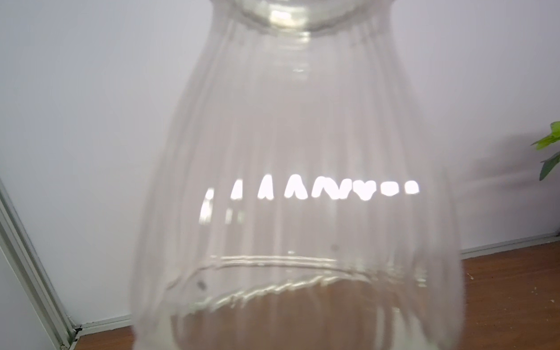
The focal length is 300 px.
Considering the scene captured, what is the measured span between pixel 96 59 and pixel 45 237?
312 mm

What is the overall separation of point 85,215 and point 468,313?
70.8cm

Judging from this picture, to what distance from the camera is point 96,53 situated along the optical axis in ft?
1.523

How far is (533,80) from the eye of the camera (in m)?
0.601

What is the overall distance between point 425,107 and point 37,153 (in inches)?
26.40

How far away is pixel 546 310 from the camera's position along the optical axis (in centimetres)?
52.3

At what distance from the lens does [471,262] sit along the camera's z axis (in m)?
0.663

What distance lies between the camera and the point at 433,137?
0.599 m

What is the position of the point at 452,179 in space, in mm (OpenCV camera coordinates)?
(347, 14, 632)

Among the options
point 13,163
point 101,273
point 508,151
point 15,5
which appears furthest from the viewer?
point 508,151

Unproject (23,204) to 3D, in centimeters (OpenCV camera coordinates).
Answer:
(-44.8, 4.9, 49.6)

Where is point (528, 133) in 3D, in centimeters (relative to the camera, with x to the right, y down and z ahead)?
(48.1, -7.0, 63.1)

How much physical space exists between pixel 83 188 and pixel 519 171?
84.8cm

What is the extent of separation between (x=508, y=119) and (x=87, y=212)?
80.2cm

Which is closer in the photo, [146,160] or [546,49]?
[146,160]

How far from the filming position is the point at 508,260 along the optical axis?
66.3cm

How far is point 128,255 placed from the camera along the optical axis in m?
0.555

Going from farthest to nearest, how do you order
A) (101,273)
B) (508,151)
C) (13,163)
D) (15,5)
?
1. (508,151)
2. (101,273)
3. (13,163)
4. (15,5)

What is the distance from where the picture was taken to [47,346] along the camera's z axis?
0.487m

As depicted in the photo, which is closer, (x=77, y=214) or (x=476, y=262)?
(x=77, y=214)

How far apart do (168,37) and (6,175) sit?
34.4cm

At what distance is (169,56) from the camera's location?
482 millimetres

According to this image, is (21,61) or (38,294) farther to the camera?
(38,294)
